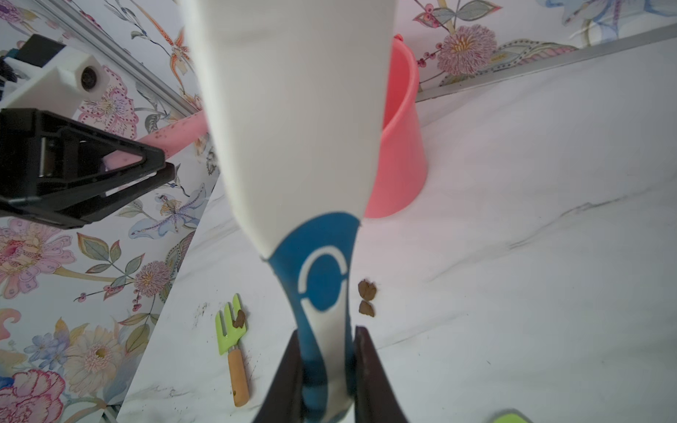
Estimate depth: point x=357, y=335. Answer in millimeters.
approx. 77 mm
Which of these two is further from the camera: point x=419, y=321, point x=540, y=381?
point x=419, y=321
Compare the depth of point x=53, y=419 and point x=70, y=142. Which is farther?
point x=53, y=419
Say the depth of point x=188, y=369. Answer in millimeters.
approx. 495 mm
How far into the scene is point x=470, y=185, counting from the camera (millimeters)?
approx. 372 mm
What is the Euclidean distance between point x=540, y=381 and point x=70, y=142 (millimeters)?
approx. 455 mm
